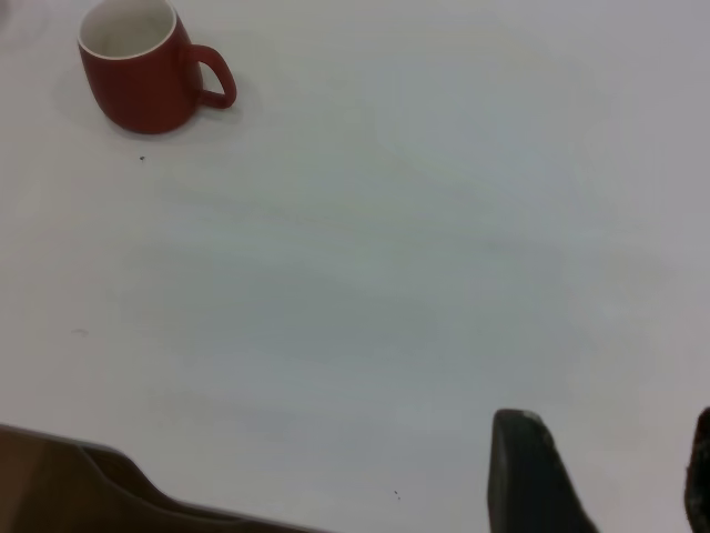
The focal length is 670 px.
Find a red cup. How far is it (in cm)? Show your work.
Position in the image: (142, 66)
Opposite edges: (90, 85), (191, 43)
Size in the image = sqrt((191 - 90)^2 + (85 - 43)^2) = 109 px
Physical size: about 9.0 cm
Depth = focal length * physical size / size in the image = 670 * 9.0 / 109 = 55.3 cm
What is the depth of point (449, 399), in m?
0.474
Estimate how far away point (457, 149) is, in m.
0.580
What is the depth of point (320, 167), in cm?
57.5
